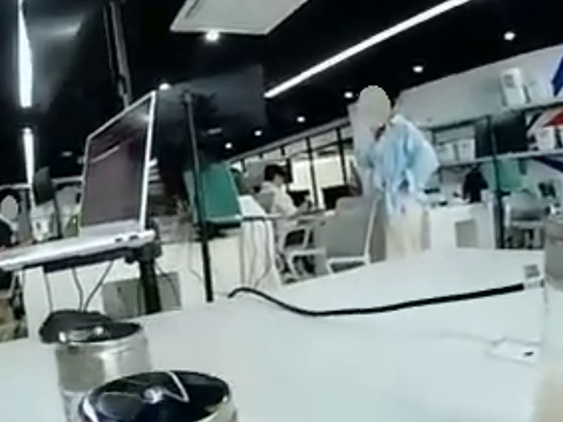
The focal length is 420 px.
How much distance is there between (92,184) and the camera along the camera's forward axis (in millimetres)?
846

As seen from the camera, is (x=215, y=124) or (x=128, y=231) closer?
(x=128, y=231)

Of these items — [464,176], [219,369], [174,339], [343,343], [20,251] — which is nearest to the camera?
[219,369]

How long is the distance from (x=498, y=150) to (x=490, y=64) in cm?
217.0

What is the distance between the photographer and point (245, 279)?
85.98 inches

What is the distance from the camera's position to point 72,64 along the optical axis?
740mm

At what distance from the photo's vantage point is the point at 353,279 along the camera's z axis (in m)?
0.746

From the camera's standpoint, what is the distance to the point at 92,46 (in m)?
0.701

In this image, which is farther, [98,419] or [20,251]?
[20,251]

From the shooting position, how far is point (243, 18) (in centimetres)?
326.8

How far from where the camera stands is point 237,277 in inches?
84.99

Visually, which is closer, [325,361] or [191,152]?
[325,361]

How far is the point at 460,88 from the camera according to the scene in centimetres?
508.0

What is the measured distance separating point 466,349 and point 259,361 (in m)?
0.192

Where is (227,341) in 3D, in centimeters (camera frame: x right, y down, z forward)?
(-5.5, 14.1, 43.9)

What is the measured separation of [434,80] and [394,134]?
382.3 centimetres

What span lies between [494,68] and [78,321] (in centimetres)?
554.3

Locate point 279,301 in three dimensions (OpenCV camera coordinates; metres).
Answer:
(-0.001, 0.125, 0.581)

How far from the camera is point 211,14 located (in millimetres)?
3115

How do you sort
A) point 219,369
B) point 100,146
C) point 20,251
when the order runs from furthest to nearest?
1. point 100,146
2. point 20,251
3. point 219,369

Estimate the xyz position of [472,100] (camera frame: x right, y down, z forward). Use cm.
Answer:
(254.4, -144.2, 495.1)

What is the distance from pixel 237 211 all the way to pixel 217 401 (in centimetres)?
173.2
